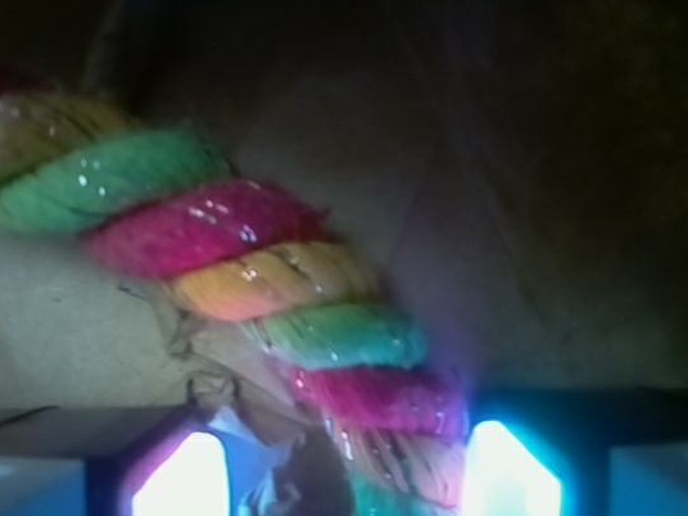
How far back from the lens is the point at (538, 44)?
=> Approximately 0.074 meters.
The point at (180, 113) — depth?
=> Approximately 0.069 meters.
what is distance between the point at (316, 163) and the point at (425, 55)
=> Approximately 0.026 meters.
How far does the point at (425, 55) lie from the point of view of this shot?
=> Approximately 0.072 meters.
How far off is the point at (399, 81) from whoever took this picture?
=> Approximately 0.071 meters.
